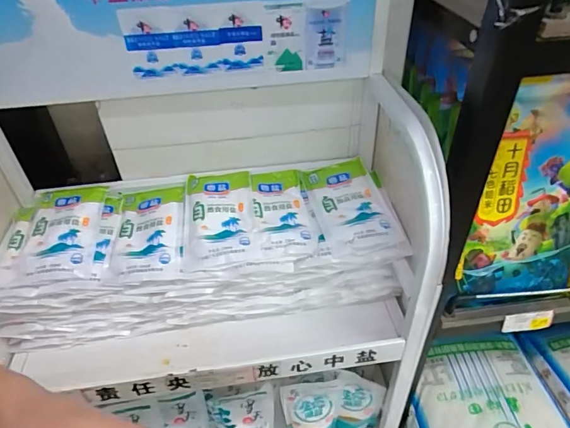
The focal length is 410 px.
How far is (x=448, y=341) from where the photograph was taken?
1022 mm

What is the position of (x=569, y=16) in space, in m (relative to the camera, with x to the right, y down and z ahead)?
(0.296, -0.205, 0.427)

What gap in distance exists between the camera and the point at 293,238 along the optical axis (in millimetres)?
595

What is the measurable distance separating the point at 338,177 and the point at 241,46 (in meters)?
0.257

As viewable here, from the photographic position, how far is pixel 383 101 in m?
0.646

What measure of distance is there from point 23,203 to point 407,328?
0.637 metres

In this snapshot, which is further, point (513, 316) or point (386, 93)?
point (513, 316)

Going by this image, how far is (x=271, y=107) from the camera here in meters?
0.643

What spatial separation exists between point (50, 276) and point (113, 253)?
0.084 meters

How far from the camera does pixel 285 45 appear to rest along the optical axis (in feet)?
1.880

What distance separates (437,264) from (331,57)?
326 millimetres

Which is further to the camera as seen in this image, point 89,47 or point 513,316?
point 513,316

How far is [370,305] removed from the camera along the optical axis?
65.9 centimetres

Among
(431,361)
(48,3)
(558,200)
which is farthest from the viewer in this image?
(431,361)

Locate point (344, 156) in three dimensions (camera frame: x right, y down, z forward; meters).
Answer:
(0.105, -0.101, 0.721)

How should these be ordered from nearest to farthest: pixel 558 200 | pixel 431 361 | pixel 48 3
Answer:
1. pixel 48 3
2. pixel 558 200
3. pixel 431 361

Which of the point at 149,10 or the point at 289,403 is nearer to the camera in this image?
the point at 149,10

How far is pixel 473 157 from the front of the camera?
1.656 feet

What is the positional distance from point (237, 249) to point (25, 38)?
0.385 metres

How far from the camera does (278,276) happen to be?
59.7 cm

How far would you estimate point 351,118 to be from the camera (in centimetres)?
67.7

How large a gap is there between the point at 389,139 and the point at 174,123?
1.119 feet

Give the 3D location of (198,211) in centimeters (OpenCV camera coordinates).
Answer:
(-13.3, -0.3, 63.1)
